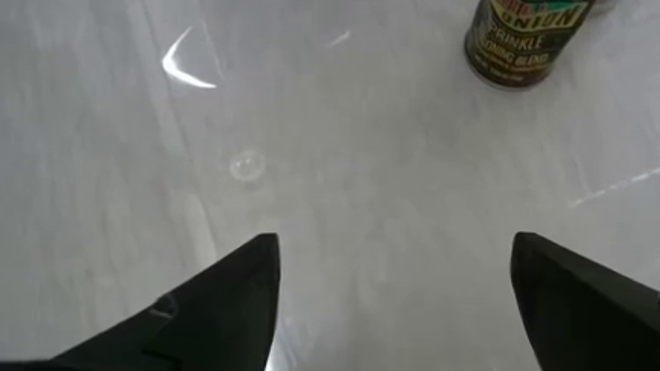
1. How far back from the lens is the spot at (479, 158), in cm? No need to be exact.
Depth: 24 cm.
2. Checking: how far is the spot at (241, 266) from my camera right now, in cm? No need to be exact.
I'd say 9 cm.
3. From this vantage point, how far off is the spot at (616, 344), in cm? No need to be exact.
Close to 7 cm.
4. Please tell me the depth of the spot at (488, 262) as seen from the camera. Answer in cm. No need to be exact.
22 cm, roughly.
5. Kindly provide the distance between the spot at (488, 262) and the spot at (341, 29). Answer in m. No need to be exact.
I get 0.15 m.
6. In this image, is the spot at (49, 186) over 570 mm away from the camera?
No
